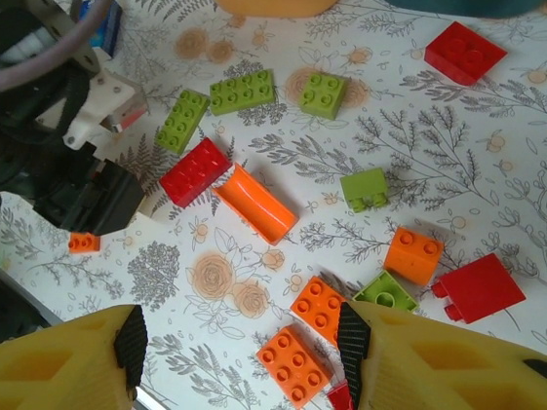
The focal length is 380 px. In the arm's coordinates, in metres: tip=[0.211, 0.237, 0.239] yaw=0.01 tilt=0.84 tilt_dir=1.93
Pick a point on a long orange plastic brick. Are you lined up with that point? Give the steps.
Long orange plastic brick: at (288, 360)
Going straight down, the gripper lands at: (345, 312)
Gap right in the picture ≈ -0.042 m
Gap up in the picture ≈ -0.033 m
Picture right, in the arm's axes = (cos(yaw), sin(yaw)) = (cos(0.01), sin(0.01)) = (1.000, 0.010)
Picture up, in the arm's axes = (-sin(yaw), cos(yaw)) = (-0.010, 1.000)
Move = gap right × picture right + gap up × picture up = -0.042 × (1.000, 0.010) + (-0.033) × (-0.010, 1.000) = (-0.042, -0.033) m
New position = tip + move = (0.211, 0.237) + (-0.042, -0.033) = (0.169, 0.204) m
Length of the move = √((-0.042)² + (-0.033)²) = 0.053 m
Lined up (within 0.02 m)? 0.053 ≥ 0.02, so no
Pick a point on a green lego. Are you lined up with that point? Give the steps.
Green lego: at (383, 290)
Going straight down, the gripper lands at: (345, 312)
Gap right in the picture ≈ 0.030 m
Gap up in the picture ≈ 0.015 m
Picture right, in the arm's axes = (cos(yaw), sin(yaw)) = (cos(0.01), sin(0.01)) = (1.000, 0.010)
Picture up, in the arm's axes = (-sin(yaw), cos(yaw)) = (-0.010, 1.000)
Move = gap right × picture right + gap up × picture up = 0.030 × (1.000, 0.010) + 0.015 × (-0.010, 1.000) = (0.030, 0.015) m
New position = tip + move = (0.211, 0.237) + (0.030, 0.015) = (0.241, 0.252) m
Length of the move = √(0.030² + 0.015²) = 0.034 m
Lined up (within 0.02 m)? 0.034 ≥ 0.02, so no
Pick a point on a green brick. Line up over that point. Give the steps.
Green brick: at (183, 118)
Going straight down, the gripper lands at: (345, 312)
Gap right in the picture ≈ -0.137 m
Gap up in the picture ≈ 0.186 m
Picture right, in the arm's axes = (cos(yaw), sin(yaw)) = (cos(0.01), sin(0.01)) = (1.000, 0.010)
Picture up, in the arm's axes = (-sin(yaw), cos(yaw)) = (-0.010, 1.000)
Move = gap right × picture right + gap up × picture up = -0.137 × (1.000, 0.010) + 0.186 × (-0.010, 1.000) = (-0.139, 0.185) m
New position = tip + move = (0.211, 0.237) + (-0.139, 0.185) = (0.072, 0.422) m
Length of the move = √((-0.139)² + 0.185²) = 0.231 m
Lined up before the move (within 0.02 m)? 0.231 ≥ 0.02, so no
